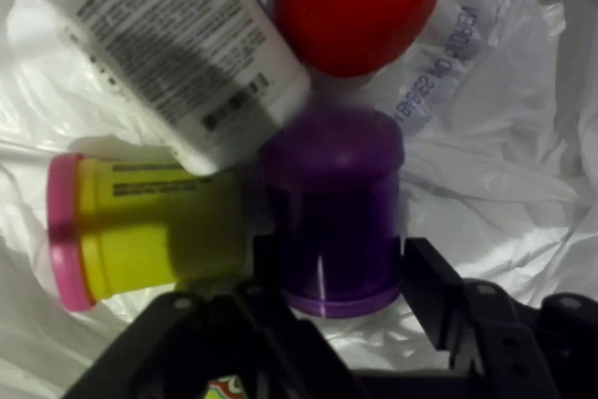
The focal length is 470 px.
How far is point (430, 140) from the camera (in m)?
0.165
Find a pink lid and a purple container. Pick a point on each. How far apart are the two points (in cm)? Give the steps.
Pink lid: at (63, 239), depth: about 13.1 cm
Purple container: at (332, 158), depth: about 13.2 cm
Offset across the image: about 7.8 cm
Depth offset = 13.2 - 13.1 = 0.1 cm
Distance = sqrt(offset across the image^2 + depth offset^2) = sqrt(7.8^2 + 0.1^2) = 7.8 cm
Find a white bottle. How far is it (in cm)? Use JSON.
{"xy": [243, 78], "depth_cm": 11.1}
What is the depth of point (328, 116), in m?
0.139
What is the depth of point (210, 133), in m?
0.116
